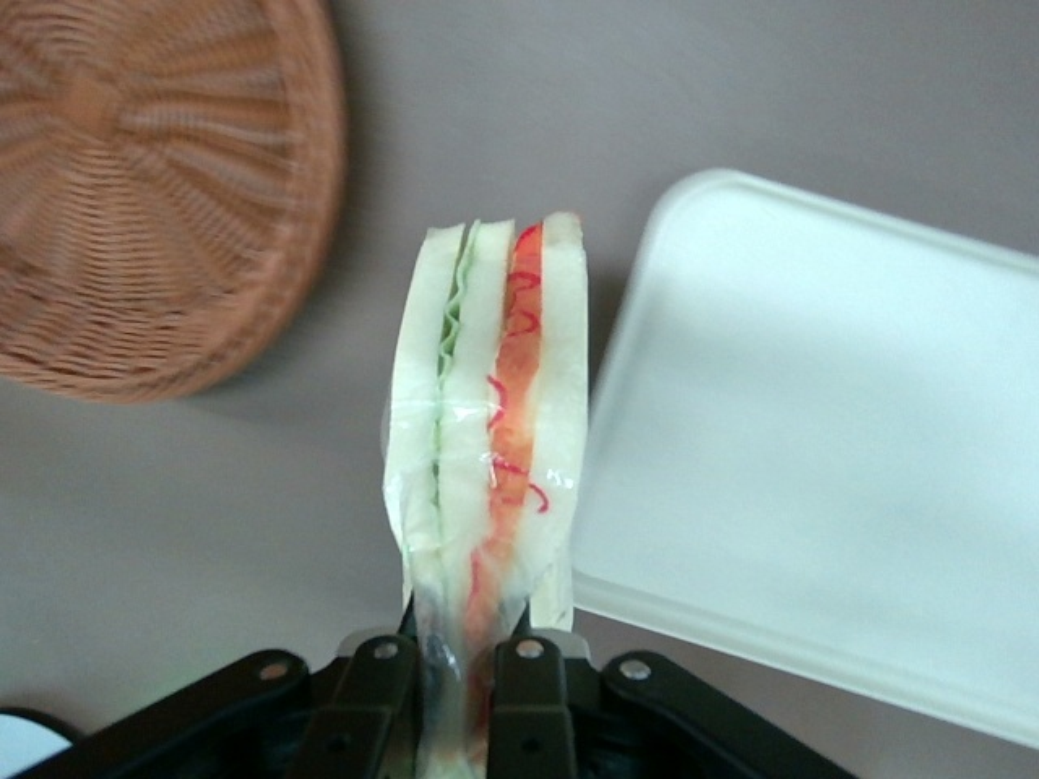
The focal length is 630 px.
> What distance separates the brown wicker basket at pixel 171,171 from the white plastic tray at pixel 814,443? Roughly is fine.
15 in
